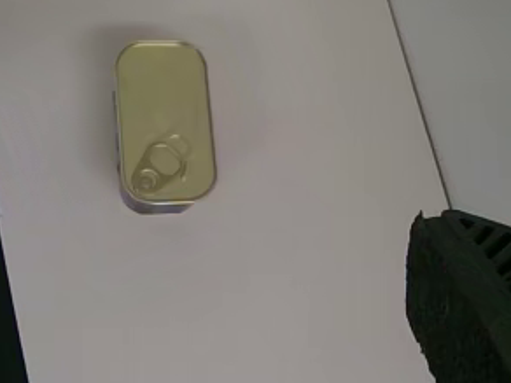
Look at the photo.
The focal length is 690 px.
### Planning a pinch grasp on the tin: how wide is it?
5.7 cm

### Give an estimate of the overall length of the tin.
10.4 cm

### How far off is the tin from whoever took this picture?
40.7 cm

